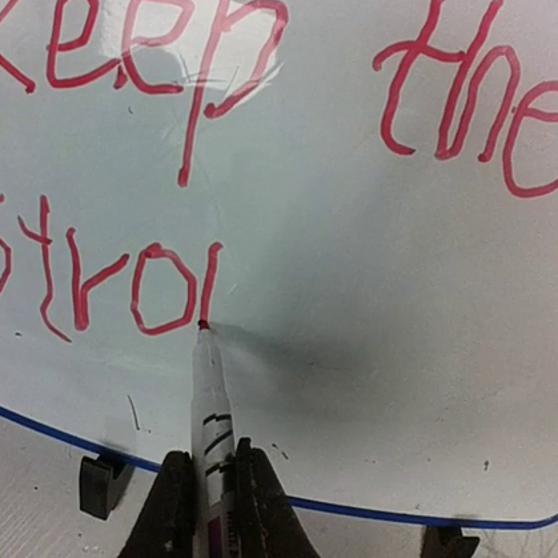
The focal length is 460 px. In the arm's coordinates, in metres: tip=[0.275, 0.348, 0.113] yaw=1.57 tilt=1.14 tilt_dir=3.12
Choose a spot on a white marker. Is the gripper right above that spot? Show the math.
White marker: pixel (212, 398)
Spot straight below the gripper: (221, 472)
Gap right in the picture ≈ -0.001 m
Gap up in the picture ≈ 0.020 m
Picture right, in the arm's axes = (cos(yaw), sin(yaw)) = (cos(1.57), sin(1.57)) = (0.001, 1.000)
Picture up, in the arm's axes = (-sin(yaw), cos(yaw)) = (-1.000, 0.001)
Move = gap right * picture right + gap up * picture up = -0.001 * (0.001, 1.000) + 0.020 * (-1.000, 0.001) = (-0.020, -0.001) m
Target = tip + move = (0.275, 0.348) + (-0.020, -0.001) = (0.255, 0.347) m
Length of the move = sqrt((-0.020)^2 + (-0.001)^2) = 0.02002 m
Lined up (within 0.02 m)? 0.02002 >= 0.02, so no
